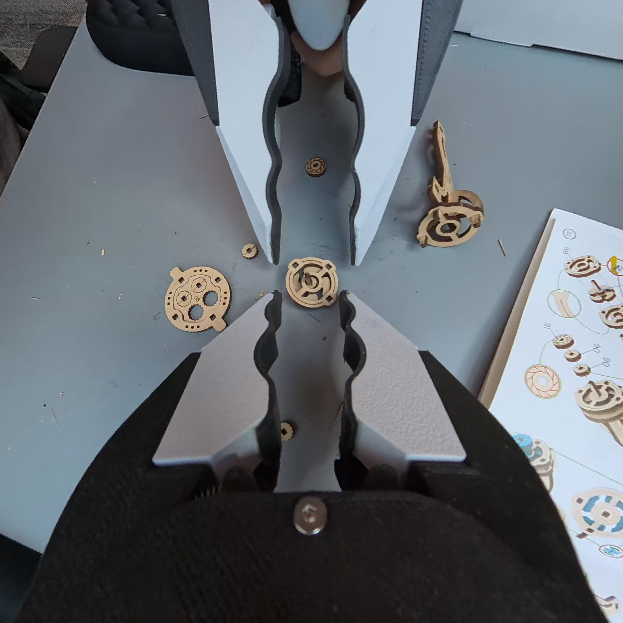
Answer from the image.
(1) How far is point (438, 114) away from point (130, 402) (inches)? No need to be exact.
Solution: Best guess: 10in.
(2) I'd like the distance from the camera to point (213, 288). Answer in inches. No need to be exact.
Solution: Close to 7in.
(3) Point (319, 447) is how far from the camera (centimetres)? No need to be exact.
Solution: 15cm or so.
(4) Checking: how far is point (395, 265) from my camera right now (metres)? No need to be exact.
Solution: Roughly 0.16m.
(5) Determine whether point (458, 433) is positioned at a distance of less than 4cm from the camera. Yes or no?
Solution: no
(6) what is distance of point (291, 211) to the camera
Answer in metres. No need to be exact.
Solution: Looks like 0.18m.
